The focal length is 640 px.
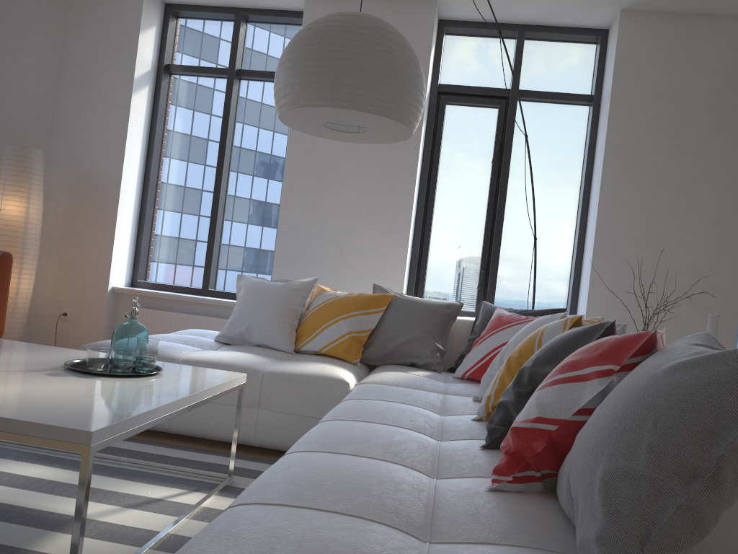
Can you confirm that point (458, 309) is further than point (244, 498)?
Yes

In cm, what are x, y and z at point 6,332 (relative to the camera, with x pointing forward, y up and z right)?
(457, -39, -259)

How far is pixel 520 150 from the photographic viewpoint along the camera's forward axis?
5.06 metres

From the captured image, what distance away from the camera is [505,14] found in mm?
4820

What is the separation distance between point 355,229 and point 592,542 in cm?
385

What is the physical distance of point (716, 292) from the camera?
4.39 m

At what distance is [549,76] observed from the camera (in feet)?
16.6

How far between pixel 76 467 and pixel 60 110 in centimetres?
358

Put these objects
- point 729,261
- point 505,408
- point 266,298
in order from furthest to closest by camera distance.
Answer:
point 729,261
point 266,298
point 505,408

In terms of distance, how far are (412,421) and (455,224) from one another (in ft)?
10.5

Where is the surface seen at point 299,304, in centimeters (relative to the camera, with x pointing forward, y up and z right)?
(367, -16, -40)

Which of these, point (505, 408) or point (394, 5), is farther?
point (394, 5)

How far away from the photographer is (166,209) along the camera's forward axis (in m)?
5.45

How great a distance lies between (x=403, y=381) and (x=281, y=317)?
3.09ft

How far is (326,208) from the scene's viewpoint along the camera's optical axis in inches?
188

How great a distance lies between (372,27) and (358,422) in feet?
4.57

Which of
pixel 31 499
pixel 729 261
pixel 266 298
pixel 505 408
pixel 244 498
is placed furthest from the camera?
pixel 729 261

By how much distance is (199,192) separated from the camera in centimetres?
541

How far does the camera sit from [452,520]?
1252 mm

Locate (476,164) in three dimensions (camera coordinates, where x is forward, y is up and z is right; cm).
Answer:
(511, 90, 85)

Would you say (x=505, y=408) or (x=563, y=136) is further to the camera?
(x=563, y=136)

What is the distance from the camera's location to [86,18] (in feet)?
16.7

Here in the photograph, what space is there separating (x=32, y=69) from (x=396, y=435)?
466cm
